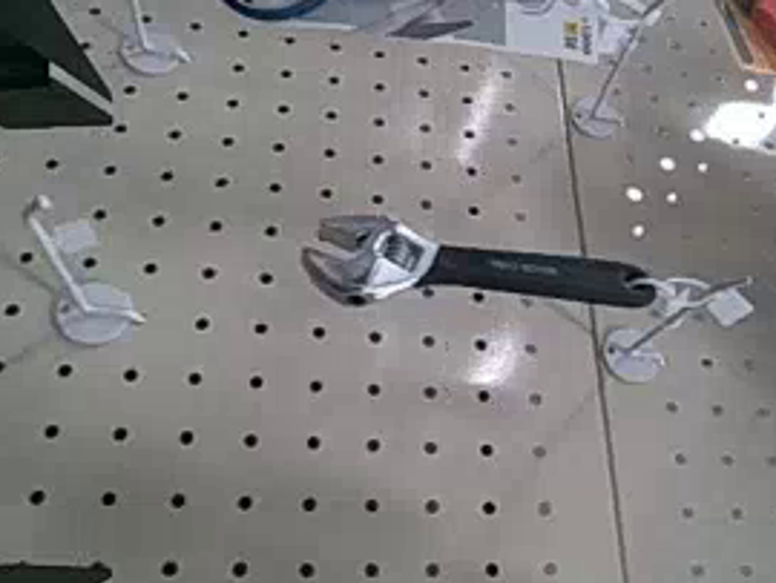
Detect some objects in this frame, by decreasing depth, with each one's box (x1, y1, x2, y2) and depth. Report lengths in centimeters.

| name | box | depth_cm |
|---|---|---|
| white pegboard hook | [569, 0, 670, 138] | 42.2 |
| white pegboard hook | [121, 0, 193, 75] | 36.6 |
| white pegboard hook | [604, 279, 753, 385] | 35.4 |
| white pegboard hook | [23, 195, 147, 345] | 29.6 |

